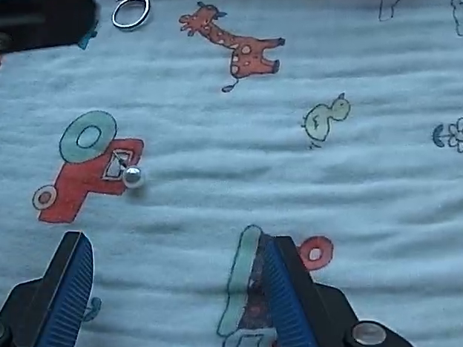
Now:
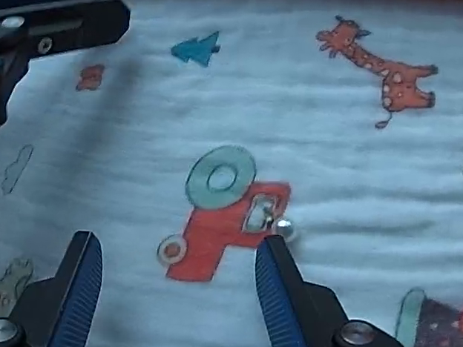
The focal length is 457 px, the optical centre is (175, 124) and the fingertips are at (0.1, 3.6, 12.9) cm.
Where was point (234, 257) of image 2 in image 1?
[94, 201]
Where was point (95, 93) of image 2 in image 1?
out of view
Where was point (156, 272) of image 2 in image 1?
[31, 216]
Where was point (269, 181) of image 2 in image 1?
[126, 137]
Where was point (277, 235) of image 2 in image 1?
[122, 176]
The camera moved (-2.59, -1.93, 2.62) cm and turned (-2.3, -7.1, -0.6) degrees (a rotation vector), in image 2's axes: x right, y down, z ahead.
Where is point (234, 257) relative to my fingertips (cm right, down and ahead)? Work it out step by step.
In image 1: (94, 201)
Lens distortion: small
Corrected for the turn = (94, 201) rotated by (2.3, 7.1, 0.6) degrees = (151, 181)
Shift in x = 151 − 234 = -83 px
Pixels from centre = 151 − 175 = -24 px
Depth = (focal length × move right − pixels from centre × move ahead) / shift = (457 × (-2.59) − (-24) × 2.62) / (-83) = (-1183.63 − (-62.88)) / (-83) = -1120.75 / (-83) = 13.5 cm
Right of the camera ≈ 1.8 cm
Down from the camera ≈ 4.1 cm
Offset = (right, down, depth) − fingertips = (1.8, 4.1, 13.5) − (0.1, 3.6, 12.9) = (1.7, 0.5, 0.6) cm
Would the fingertips close on that exact spot? yes
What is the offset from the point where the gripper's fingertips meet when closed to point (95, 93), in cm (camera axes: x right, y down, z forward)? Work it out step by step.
In image 1: out of view, so can't triangulate
Estimated depth ≈ 18.0 cm
Right of the camera = (x − centre x) × depth / focal length = (95 − 175) × 18.0 / 457 = -3.2 cm
Down from the camera = (y − centre y) × depth / focal length = (93 − 124) × 18.0 / 457 = -1.2 cm
Offset = (right, down, depth) − fingertips = (-3.2, -1.2, 18.0) − (0.1, 3.6, 12.9) = (-3.3, -4.8, 5.1) cm
Would the fingertips close on that exact spot? no
